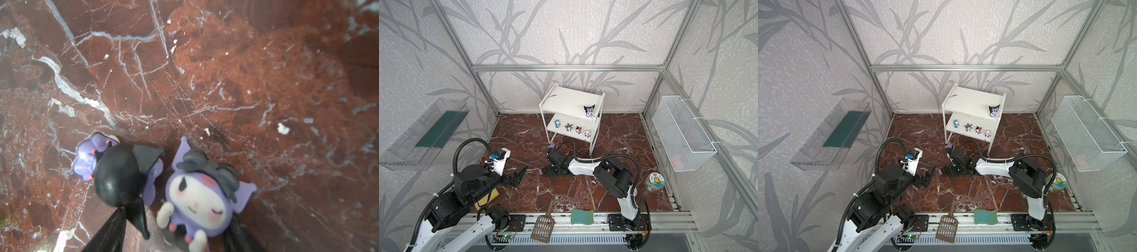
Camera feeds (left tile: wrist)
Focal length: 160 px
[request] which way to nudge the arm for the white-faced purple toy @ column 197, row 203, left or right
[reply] Right
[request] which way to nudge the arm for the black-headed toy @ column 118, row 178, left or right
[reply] Left
